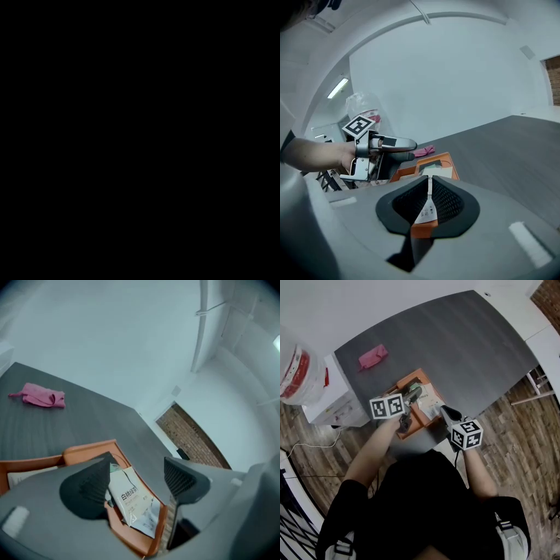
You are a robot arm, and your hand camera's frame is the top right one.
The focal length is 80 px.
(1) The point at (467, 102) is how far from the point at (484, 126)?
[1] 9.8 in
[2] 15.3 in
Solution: [1] 9.8 in
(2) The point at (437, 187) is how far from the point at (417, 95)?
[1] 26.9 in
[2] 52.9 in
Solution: [1] 26.9 in
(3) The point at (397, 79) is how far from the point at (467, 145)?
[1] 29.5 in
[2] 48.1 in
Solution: [1] 29.5 in
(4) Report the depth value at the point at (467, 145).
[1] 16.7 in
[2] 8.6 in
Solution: [1] 16.7 in
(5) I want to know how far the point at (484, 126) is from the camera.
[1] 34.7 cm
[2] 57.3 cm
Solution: [2] 57.3 cm
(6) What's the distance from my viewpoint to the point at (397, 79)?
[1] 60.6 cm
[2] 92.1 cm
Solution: [1] 60.6 cm
